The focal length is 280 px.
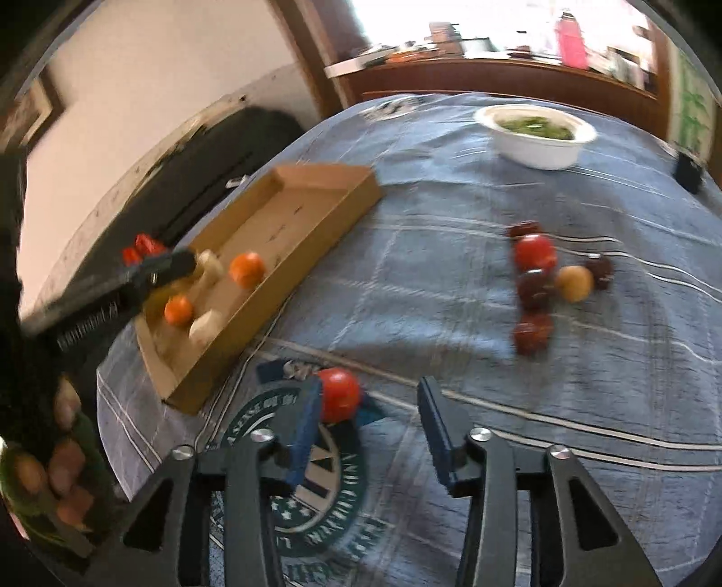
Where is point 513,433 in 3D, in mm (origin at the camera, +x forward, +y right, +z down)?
(127, 80, 67)

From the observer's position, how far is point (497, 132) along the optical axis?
0.234 m

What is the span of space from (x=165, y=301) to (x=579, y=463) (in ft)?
1.416

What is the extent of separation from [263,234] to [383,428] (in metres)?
0.272

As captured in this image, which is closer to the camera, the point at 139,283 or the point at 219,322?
the point at 139,283

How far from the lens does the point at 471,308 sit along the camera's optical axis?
0.595 feet

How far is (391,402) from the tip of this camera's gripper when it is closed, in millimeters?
39

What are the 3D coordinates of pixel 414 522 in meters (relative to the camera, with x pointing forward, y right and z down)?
(0.115, 0.025, 0.112)

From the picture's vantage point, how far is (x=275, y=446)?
7.3 cm

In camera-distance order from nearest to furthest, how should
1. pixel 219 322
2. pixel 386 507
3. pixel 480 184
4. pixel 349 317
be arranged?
pixel 386 507, pixel 349 317, pixel 219 322, pixel 480 184

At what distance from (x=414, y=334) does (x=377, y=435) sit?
70 mm

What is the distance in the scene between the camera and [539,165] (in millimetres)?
235

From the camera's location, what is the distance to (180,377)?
0.754ft

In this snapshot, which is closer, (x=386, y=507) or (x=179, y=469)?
(x=179, y=469)

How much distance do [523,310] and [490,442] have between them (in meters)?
0.121

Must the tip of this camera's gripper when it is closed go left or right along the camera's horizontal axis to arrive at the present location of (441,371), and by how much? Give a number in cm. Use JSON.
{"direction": "right", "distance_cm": 4.4}

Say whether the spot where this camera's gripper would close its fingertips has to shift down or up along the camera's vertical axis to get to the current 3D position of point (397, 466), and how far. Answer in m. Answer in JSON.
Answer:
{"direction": "down", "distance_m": 0.050}

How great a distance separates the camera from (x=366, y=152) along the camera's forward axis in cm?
37.9

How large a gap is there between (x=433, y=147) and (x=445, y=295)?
0.254 meters

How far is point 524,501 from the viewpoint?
0.103 metres

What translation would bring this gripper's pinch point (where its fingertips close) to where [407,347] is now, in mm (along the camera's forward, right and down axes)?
(49, 24, -13)

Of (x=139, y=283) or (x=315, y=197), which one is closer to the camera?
(x=139, y=283)

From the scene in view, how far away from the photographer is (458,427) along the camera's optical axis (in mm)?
83

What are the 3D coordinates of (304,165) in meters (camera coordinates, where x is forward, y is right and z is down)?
(0.330, -0.084, -0.195)

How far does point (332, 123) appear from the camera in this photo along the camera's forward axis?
501 millimetres

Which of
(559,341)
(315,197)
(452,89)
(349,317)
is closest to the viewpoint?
(559,341)
